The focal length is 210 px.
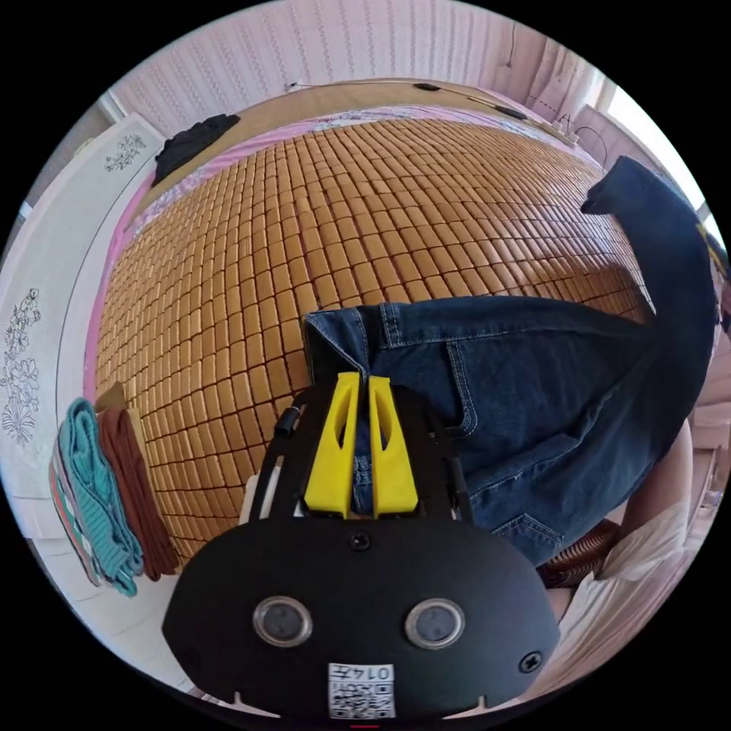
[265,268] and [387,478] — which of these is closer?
[387,478]

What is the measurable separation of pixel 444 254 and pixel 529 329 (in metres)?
0.148

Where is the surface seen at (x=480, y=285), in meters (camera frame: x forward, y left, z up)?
(0.240, -0.147, 0.113)

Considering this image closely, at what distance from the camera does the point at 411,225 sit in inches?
10.24

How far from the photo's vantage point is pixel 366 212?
0.267 metres

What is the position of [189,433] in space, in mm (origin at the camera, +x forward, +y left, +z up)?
(235, 253, -86)

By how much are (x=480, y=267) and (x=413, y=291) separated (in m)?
0.107

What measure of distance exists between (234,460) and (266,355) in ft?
0.458

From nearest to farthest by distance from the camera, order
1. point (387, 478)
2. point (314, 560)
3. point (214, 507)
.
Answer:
point (314, 560), point (387, 478), point (214, 507)

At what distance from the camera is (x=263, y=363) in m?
0.241

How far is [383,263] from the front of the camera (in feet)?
0.824

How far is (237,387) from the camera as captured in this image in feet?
0.778

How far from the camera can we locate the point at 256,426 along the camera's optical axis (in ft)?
0.751

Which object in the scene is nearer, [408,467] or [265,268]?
[408,467]

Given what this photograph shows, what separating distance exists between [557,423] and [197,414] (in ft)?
1.546

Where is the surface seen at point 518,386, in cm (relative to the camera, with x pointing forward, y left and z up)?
(21.1, -17.5, -1.6)

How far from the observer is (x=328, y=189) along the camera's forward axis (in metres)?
0.281

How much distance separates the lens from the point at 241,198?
30.1 cm

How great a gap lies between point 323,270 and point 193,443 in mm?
299

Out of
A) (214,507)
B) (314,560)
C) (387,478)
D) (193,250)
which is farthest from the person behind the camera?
(193,250)

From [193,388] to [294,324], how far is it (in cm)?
17.7

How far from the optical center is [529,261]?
246 millimetres

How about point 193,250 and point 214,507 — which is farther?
point 193,250
